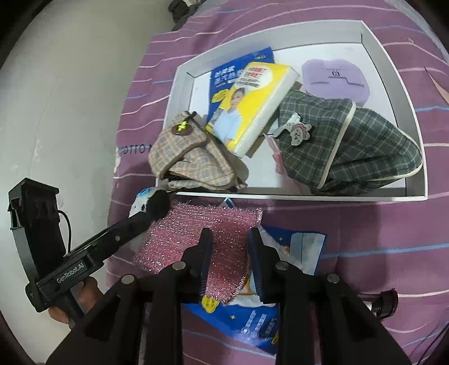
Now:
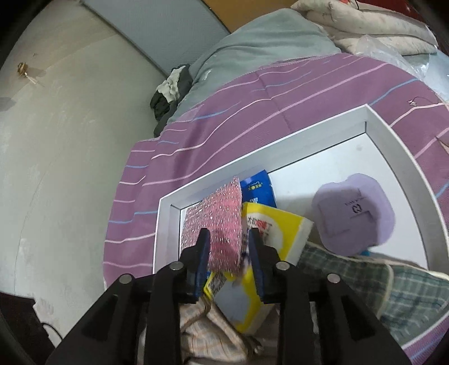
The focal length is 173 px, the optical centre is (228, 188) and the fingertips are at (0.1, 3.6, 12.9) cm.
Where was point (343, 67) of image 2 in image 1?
out of view
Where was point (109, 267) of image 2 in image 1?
[123, 134]
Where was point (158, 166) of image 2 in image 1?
[178, 46]
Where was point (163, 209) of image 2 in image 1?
[180, 74]
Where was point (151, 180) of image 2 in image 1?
[171, 56]
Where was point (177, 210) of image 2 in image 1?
[191, 78]
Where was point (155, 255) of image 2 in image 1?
[167, 112]
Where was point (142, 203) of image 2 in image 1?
[161, 75]
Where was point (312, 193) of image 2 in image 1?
[303, 62]
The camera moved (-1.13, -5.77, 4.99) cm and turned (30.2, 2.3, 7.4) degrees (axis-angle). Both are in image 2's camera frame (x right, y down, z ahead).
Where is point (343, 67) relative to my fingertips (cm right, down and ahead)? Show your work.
In image 1: out of view, so can't triangulate
Estimated depth: about 15.0 cm
Right of the camera: about 15.6 cm
Down from the camera: about -16.4 cm
Offset = (right, down, depth) - fingertips = (15.6, -16.4, 15.0) - (0.1, 3.6, 12.9) = (15.5, -20.0, 2.1) cm
Is that point where the fingertips would close? no
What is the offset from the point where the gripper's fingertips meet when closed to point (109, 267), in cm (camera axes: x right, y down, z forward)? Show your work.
In image 1: (123, 134)
Lens distortion: too large to triangulate
Estimated depth: about 20.4 cm
Right of the camera: about -18.9 cm
Down from the camera: about 12.5 cm
Offset = (right, down, depth) - fingertips = (-18.9, 12.5, 20.4) - (0.1, 3.6, 12.9) = (-19.0, 8.9, 7.5) cm
Is that point where the fingertips would close? no
